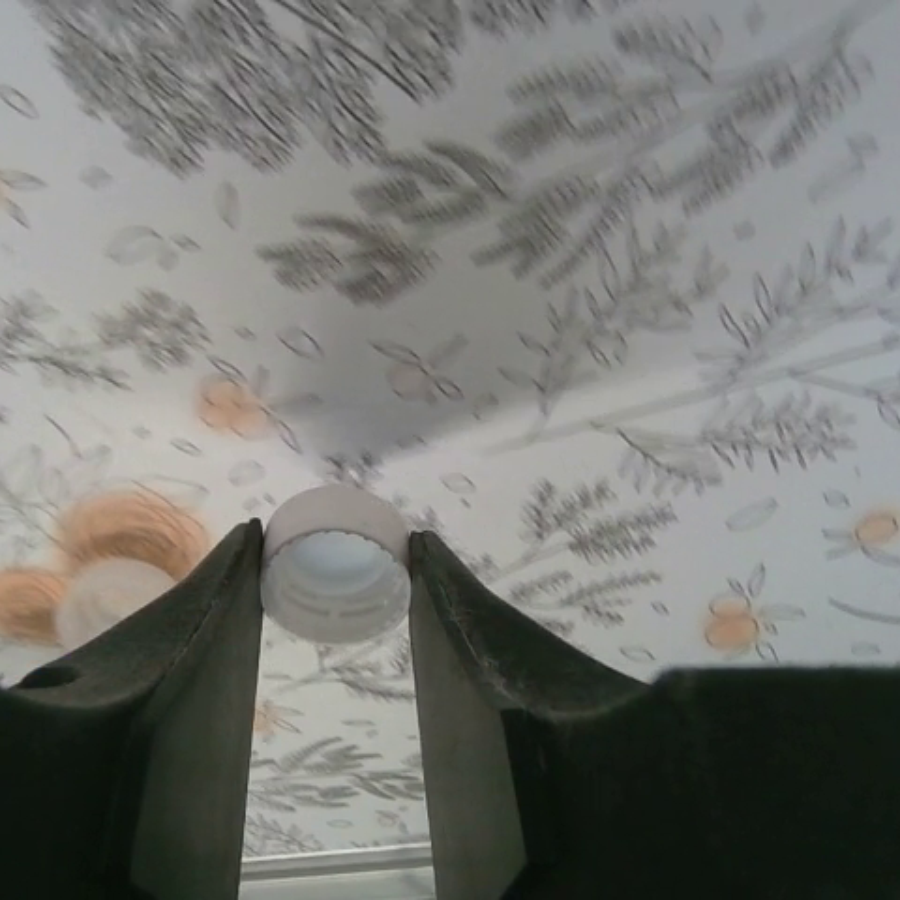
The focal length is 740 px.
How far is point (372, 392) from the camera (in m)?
0.161
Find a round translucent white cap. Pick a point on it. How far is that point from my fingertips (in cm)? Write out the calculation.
Where the fingertips would meet: at (336, 542), depth ≈ 14.9 cm
Round translucent white cap: at (334, 557), depth ≈ 13.4 cm
Ahead = object depth - fingertip depth = 13.4 - 14.9 = -1.5 cm
Right of the fingertips ≈ 0.0 cm
Down from the fingertips ≈ 0.1 cm
Distance = √(ahead² + right² + down²) = √((-1.5)² + 0.0² + 0.1²) = 1.5 cm
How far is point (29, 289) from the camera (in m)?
0.153
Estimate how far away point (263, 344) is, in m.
0.156
